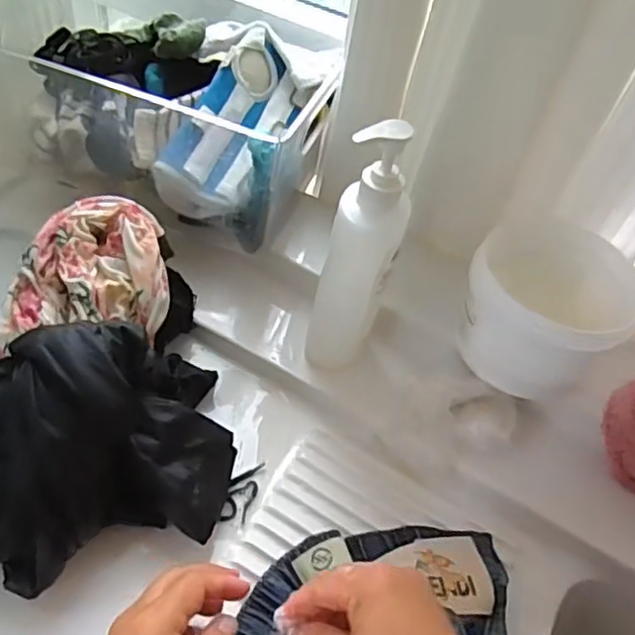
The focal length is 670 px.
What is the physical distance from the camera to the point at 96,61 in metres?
0.633

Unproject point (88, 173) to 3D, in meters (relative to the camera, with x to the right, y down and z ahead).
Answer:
(-0.224, -0.141, 0.632)

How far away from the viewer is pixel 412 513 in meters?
0.556

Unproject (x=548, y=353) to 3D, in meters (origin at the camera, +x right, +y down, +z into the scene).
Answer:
(0.181, 0.028, 0.544)

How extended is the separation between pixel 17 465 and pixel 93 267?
0.611 ft

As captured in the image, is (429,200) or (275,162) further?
(429,200)

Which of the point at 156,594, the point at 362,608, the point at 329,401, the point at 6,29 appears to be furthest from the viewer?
the point at 6,29

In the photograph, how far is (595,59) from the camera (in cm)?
48.2

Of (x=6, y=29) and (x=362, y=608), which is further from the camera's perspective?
(x=6, y=29)

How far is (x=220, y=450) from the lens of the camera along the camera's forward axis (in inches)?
20.61

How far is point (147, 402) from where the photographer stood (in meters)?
0.495

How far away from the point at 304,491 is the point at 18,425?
0.771 feet

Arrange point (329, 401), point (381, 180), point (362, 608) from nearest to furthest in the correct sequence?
point (362, 608) → point (381, 180) → point (329, 401)

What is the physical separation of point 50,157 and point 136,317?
21.7 centimetres

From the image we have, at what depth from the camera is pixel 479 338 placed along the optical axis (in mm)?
566

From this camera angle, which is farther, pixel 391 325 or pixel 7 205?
pixel 7 205

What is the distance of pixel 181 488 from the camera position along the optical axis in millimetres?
480

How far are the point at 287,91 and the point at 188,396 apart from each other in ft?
1.042

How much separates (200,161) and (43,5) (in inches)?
11.32

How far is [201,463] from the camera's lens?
0.516 m

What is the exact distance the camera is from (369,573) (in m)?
0.360

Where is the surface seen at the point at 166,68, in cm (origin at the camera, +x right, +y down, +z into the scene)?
(-15.5, -25.5, 66.5)

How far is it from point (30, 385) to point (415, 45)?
1.294 ft
